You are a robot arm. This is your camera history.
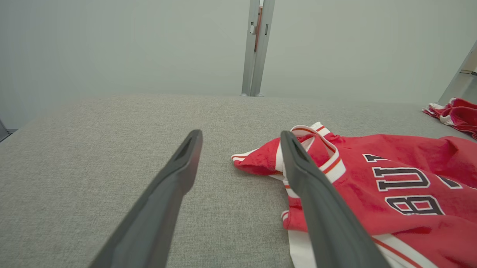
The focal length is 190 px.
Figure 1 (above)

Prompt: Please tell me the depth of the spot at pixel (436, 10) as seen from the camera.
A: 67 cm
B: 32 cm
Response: A: 67 cm

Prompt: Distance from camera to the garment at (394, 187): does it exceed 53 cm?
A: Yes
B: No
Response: B: No

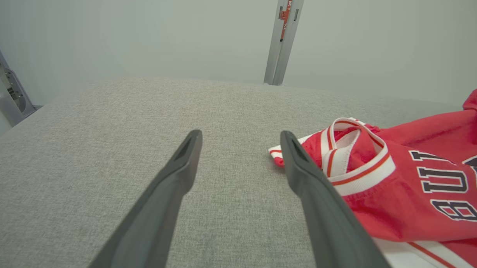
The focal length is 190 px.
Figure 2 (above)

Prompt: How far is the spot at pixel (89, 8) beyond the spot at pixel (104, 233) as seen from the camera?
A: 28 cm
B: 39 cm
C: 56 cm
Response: B: 39 cm

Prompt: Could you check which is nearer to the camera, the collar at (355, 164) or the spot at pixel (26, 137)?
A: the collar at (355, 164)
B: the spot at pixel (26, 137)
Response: A: the collar at (355, 164)

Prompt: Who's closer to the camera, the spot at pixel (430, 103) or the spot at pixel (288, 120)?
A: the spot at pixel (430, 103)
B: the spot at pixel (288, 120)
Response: B: the spot at pixel (288, 120)

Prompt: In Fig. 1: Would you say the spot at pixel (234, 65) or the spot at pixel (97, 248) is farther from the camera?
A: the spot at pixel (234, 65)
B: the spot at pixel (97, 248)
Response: A: the spot at pixel (234, 65)

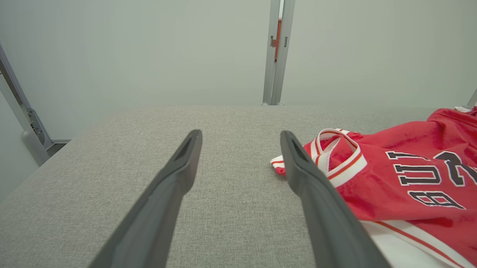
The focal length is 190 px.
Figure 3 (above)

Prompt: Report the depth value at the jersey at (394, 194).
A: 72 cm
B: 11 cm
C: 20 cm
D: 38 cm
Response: C: 20 cm

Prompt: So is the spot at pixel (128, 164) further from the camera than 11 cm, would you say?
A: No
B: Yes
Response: B: Yes

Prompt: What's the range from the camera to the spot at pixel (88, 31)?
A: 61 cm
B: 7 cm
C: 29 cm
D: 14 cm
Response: A: 61 cm

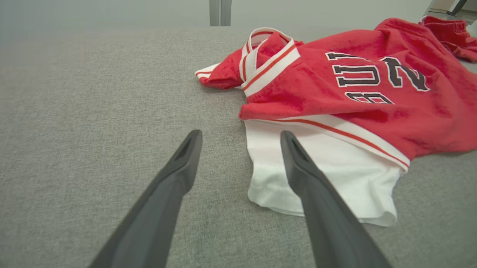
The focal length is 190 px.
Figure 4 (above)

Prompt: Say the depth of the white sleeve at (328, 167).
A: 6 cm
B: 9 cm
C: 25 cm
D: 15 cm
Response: D: 15 cm

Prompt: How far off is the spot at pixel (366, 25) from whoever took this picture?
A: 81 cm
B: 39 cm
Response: A: 81 cm

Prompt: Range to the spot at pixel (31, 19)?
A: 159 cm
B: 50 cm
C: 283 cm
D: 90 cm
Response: B: 50 cm

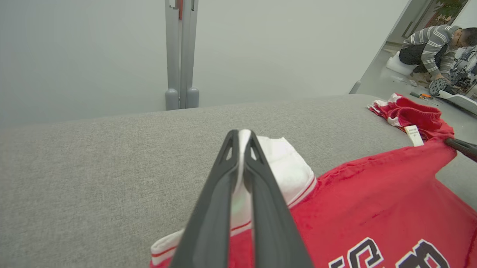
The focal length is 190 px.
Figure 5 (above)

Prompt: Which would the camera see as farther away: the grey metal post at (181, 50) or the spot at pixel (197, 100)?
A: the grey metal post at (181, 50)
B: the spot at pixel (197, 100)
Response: B: the spot at pixel (197, 100)

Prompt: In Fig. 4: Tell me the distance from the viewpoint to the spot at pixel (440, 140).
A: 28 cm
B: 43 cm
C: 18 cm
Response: C: 18 cm

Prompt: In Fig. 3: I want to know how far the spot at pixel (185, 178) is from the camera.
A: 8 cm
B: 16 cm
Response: A: 8 cm

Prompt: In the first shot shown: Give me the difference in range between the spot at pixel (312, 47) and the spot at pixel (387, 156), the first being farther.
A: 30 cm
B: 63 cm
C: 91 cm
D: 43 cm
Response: D: 43 cm

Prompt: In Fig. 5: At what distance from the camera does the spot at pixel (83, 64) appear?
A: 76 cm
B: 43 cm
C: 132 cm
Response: B: 43 cm

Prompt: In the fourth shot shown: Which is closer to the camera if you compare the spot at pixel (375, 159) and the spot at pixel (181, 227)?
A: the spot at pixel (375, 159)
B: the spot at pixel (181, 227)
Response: B: the spot at pixel (181, 227)

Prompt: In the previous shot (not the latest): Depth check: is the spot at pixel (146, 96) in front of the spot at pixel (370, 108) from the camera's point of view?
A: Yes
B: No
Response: B: No

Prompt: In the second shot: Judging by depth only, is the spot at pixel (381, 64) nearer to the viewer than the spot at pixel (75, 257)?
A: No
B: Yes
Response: A: No

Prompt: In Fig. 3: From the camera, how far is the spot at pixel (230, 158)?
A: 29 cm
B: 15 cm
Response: A: 29 cm

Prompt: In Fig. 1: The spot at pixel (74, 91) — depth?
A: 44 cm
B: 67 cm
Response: B: 67 cm

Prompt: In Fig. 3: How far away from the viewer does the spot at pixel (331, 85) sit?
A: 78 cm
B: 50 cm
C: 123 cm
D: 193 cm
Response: A: 78 cm

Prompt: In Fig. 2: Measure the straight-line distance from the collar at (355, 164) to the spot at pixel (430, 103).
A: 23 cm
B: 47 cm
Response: B: 47 cm

